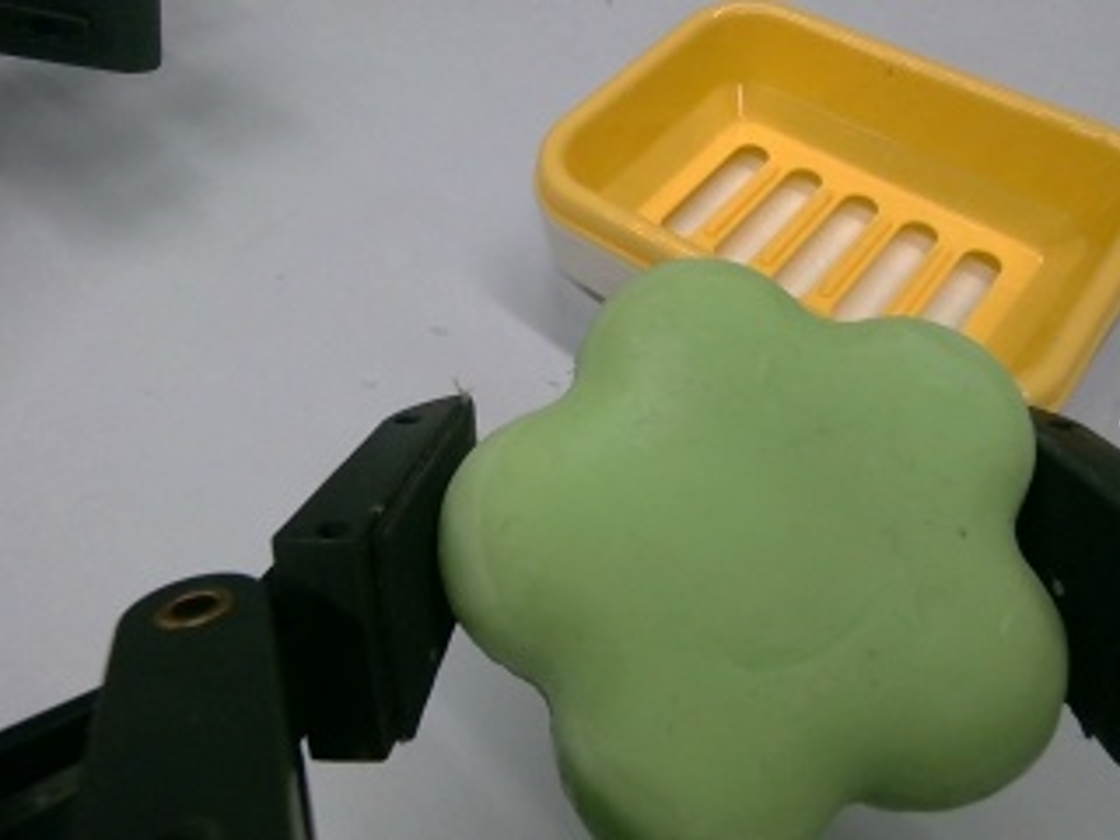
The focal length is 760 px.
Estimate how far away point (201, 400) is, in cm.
19.4
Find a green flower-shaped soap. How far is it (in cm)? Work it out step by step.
Location: (733, 565)
Edge pixels: (454, 595), (1018, 507)
Apparent span = √((1018 − 454)² + (595 − 507)²) = 571 px
True span ≈ 5.0 cm
Depth = focal length × true span / apparent span = 760 × 5.0 / 571 = 6.7 cm
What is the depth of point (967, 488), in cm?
6.4
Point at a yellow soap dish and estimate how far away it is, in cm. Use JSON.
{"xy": [789, 148], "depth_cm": 21.3}
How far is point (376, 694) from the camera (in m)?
0.067
